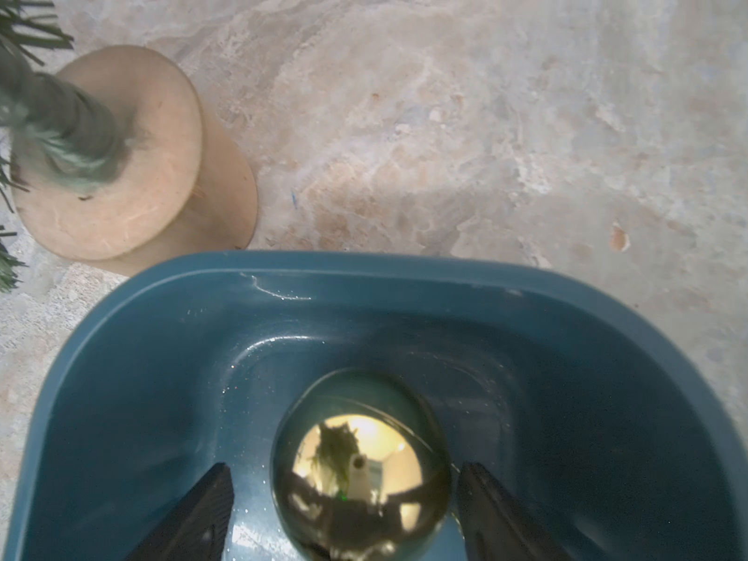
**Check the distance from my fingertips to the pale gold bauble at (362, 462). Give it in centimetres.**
roughly 1.2 centimetres

